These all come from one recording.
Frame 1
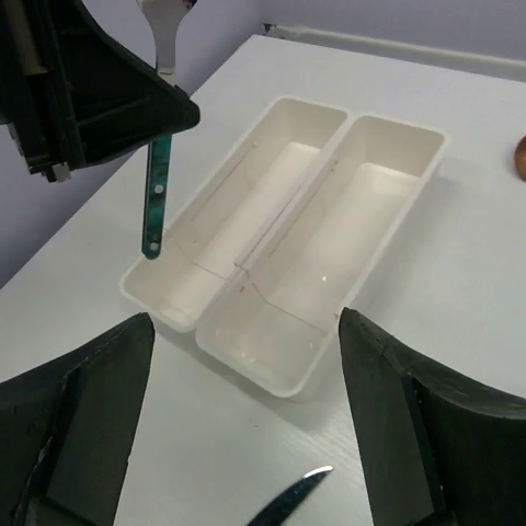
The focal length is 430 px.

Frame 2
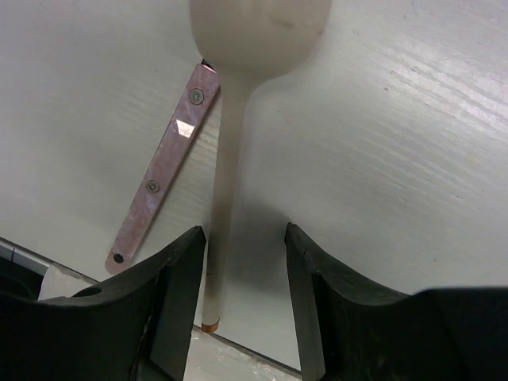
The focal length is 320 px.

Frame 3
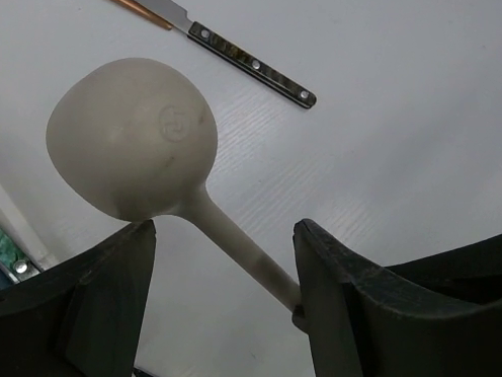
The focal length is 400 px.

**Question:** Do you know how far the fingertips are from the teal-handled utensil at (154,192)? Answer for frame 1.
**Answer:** about 156 millimetres

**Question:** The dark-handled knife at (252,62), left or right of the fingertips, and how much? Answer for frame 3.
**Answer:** 17 millimetres right

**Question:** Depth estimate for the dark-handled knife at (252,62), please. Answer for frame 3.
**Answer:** about 313 millimetres

